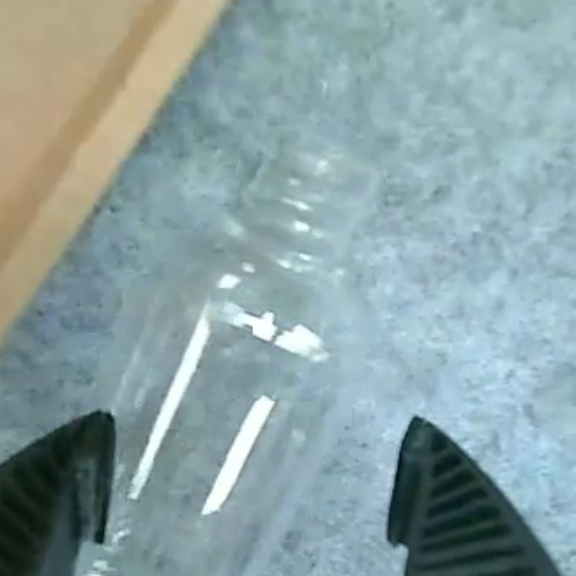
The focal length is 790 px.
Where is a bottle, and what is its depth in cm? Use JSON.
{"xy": [234, 357], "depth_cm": 15.7}
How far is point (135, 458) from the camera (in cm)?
16.6
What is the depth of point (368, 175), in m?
0.14
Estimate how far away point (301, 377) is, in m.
0.16
